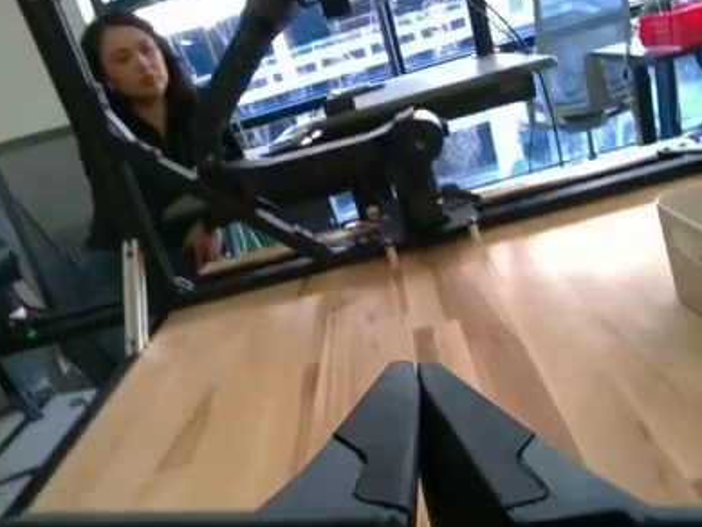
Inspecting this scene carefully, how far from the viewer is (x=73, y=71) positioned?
69.4 centimetres

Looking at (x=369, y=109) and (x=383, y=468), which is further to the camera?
(x=369, y=109)

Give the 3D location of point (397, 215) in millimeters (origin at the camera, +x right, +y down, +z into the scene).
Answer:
(65, -65, 809)

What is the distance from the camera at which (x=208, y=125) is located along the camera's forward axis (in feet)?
2.400

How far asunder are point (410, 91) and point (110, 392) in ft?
2.618

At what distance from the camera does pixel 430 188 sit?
727mm

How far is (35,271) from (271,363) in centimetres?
147.0

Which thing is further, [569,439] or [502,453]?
[569,439]

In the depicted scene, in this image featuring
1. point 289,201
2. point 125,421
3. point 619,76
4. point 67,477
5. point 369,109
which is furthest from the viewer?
point 619,76

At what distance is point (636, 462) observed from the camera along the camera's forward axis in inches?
12.63

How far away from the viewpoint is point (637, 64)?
2328 mm

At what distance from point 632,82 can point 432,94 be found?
1848 millimetres

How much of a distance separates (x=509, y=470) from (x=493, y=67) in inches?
45.54

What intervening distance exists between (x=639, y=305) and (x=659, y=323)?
33 mm

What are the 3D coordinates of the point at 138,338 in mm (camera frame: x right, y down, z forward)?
(-256, 91, 705)

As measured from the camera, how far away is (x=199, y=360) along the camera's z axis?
2.039 feet

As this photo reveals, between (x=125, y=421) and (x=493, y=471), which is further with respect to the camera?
(x=125, y=421)

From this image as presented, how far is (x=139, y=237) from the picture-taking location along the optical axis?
75.8 cm

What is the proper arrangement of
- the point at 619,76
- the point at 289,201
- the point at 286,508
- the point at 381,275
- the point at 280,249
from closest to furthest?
the point at 286,508 → the point at 381,275 → the point at 289,201 → the point at 280,249 → the point at 619,76

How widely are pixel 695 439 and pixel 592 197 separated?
462 millimetres

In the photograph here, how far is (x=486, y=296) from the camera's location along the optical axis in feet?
1.868

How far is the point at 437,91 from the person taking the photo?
3.516ft

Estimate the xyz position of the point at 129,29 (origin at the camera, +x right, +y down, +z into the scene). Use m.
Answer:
(-0.552, -0.581, 1.482)
